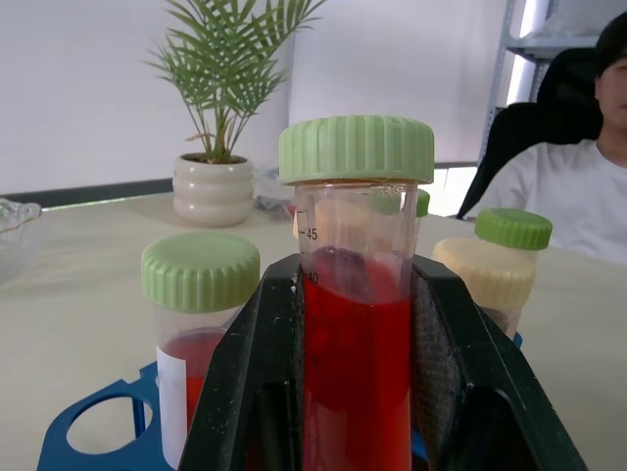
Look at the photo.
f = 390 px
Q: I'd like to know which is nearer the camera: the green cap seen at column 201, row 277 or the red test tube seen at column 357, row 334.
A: The red test tube is the nearer one.
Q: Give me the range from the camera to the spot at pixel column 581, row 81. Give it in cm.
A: Roughly 88.3 centimeters.
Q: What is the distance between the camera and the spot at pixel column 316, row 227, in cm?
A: The spot at pixel column 316, row 227 sits about 8.7 centimeters away.
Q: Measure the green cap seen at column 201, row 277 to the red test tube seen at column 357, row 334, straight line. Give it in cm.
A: I get 4.7 centimeters.
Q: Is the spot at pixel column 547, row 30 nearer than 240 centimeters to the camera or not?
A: Yes.
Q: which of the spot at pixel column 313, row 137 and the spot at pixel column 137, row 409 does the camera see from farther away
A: The spot at pixel column 137, row 409 is the more distant one.
